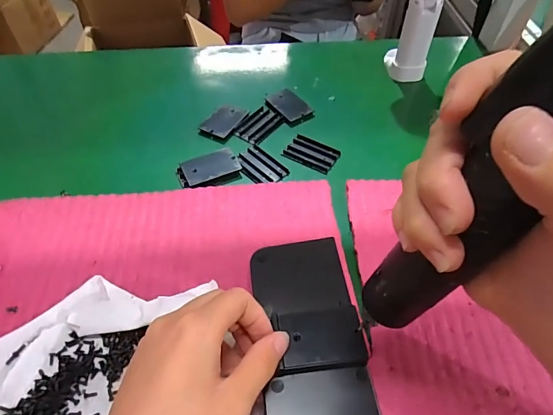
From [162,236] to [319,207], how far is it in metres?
0.145

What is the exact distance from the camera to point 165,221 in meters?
0.364

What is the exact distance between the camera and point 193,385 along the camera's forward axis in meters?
0.195

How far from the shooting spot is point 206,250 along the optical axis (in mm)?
344

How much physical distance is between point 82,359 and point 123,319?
0.037 metres

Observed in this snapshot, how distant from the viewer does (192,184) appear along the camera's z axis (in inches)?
15.22

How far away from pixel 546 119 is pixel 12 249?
0.385 meters

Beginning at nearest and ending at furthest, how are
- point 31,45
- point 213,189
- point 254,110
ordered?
1. point 213,189
2. point 254,110
3. point 31,45

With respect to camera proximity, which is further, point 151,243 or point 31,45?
point 31,45

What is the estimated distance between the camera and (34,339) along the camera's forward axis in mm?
290

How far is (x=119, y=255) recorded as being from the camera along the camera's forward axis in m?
0.340

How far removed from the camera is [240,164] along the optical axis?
40.8 centimetres

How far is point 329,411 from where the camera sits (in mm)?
246

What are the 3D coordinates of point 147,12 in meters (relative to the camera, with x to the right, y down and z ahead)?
(-0.344, -0.519, 1.065)

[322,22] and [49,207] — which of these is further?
[322,22]

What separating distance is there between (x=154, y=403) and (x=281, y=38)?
0.810 metres

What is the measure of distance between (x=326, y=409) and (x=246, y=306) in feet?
0.269

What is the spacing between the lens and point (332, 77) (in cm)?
51.1

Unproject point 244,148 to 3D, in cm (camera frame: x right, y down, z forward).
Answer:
(-3.4, -6.3, 42.4)

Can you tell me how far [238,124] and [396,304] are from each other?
0.298 metres

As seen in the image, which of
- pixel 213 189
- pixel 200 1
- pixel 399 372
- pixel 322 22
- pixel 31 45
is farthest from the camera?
pixel 31 45

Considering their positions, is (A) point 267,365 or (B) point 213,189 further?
(B) point 213,189

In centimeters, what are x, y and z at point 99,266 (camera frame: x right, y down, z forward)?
(-14.7, 4.9, 33.3)
